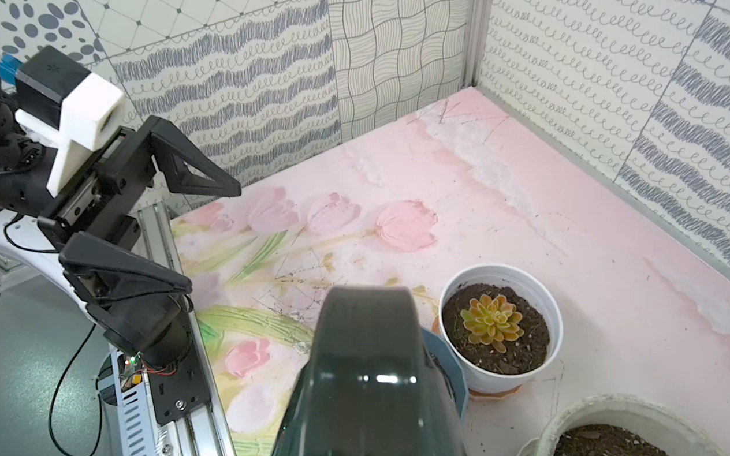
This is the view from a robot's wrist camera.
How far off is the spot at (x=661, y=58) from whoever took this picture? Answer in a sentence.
The spot at (x=661, y=58) is at a depth of 587 mm.
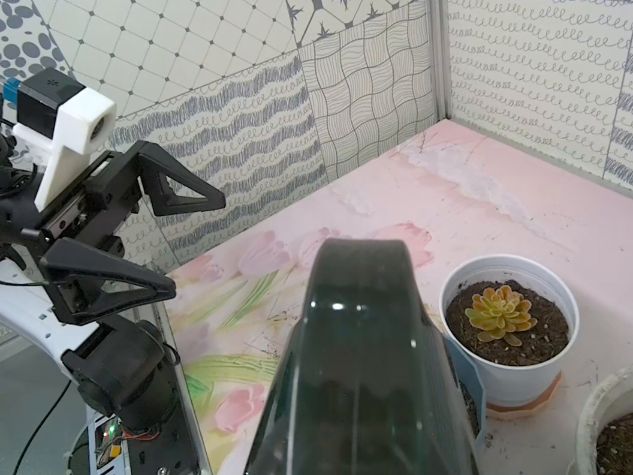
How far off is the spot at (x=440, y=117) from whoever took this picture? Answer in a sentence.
The spot at (x=440, y=117) is at a depth of 969 mm.
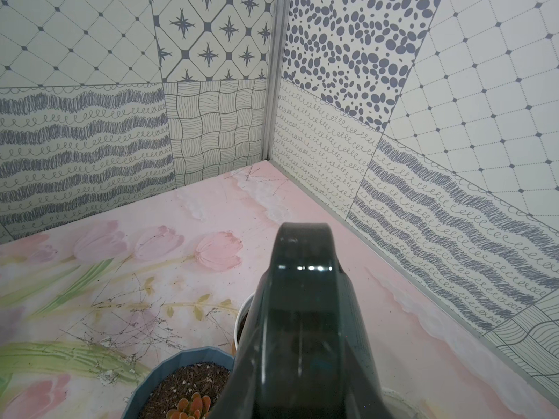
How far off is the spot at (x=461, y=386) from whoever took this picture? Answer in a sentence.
The spot at (x=461, y=386) is at a depth of 425 mm.
